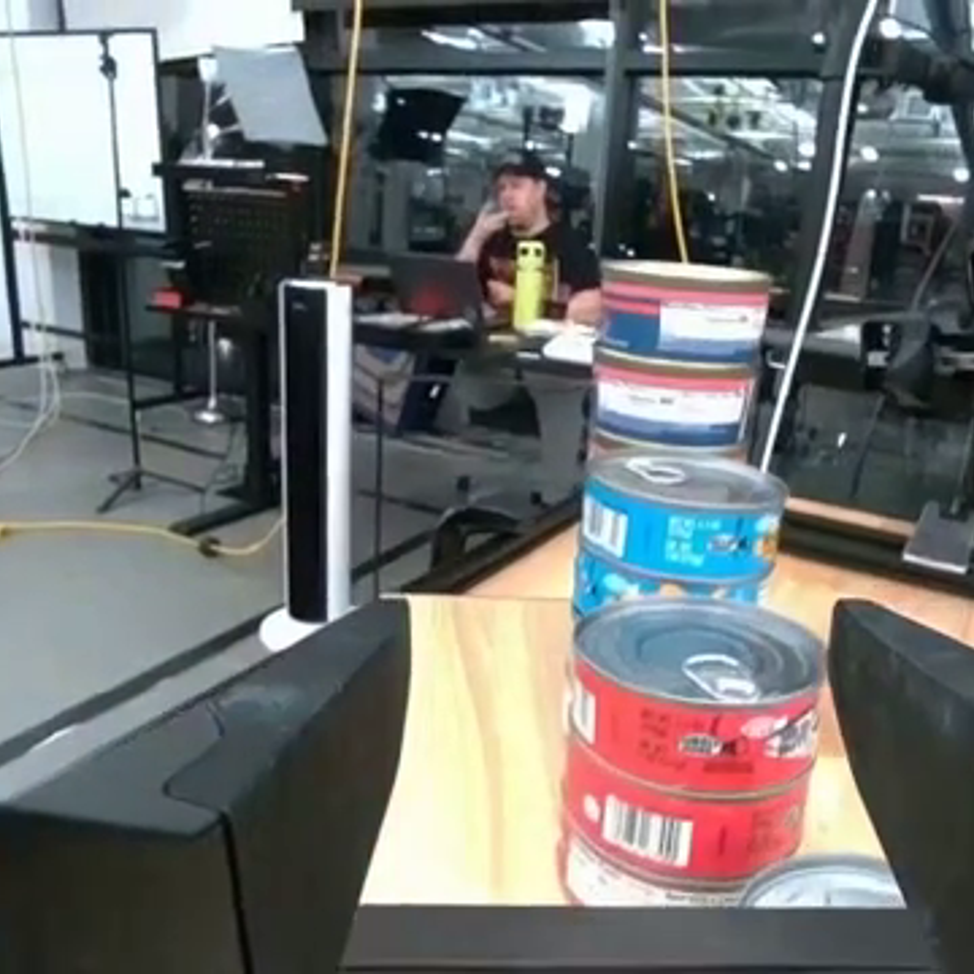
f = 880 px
How wide does the hand have to open to take the blue-and-red-labelled tin at x=683, y=309?
[A] 4 cm
[B] 9 cm
[C] 18 cm
[D] 2 cm
-> A
What depth does the camera see the blue-labelled tin at x=683, y=512 at?
[A] 34 cm
[B] 18 cm
-> A
Distance of the blue-and-red-labelled tin at x=683, y=309 relative to the blue-labelled tin at x=683, y=512?
[A] 5 cm
[B] 12 cm
[C] 25 cm
-> B
